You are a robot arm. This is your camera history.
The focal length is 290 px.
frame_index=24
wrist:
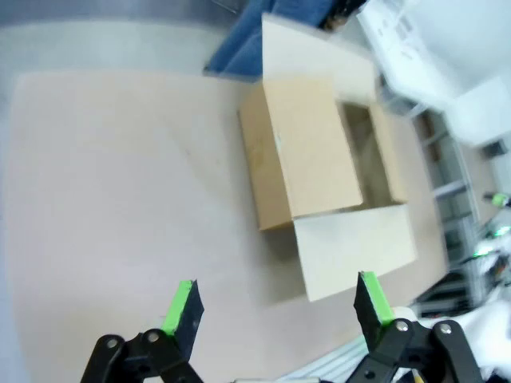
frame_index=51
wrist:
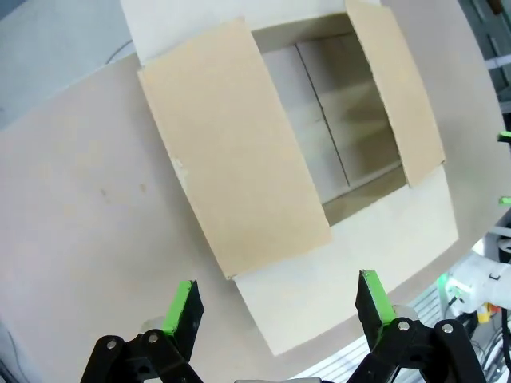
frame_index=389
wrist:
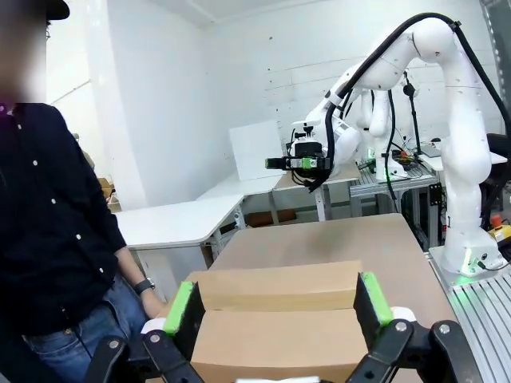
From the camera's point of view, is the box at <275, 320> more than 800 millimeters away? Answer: no
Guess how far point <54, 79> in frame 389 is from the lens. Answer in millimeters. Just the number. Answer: 2647
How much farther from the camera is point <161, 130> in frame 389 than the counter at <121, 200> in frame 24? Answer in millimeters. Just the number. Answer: 1720
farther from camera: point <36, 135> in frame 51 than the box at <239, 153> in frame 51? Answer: yes
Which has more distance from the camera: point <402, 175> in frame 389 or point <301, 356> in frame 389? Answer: point <402, 175> in frame 389
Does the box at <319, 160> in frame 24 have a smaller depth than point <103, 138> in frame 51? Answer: no
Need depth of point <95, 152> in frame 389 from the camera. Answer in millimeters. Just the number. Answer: 2905
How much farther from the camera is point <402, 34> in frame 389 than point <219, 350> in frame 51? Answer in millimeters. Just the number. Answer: 86
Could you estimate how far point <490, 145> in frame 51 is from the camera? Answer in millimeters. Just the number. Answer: 535
